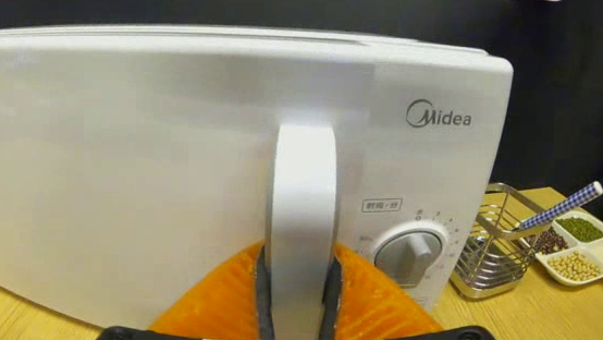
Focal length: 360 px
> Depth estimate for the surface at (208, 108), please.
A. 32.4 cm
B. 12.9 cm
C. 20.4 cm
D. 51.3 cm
B
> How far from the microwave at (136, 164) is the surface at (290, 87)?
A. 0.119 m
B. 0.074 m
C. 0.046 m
B
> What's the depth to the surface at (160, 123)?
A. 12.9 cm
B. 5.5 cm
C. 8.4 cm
A
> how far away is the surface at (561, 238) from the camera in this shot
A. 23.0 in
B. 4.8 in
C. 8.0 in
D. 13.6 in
D
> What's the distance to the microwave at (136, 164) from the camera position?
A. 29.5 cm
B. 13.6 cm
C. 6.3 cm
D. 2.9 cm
B
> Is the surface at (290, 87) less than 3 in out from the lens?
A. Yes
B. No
B
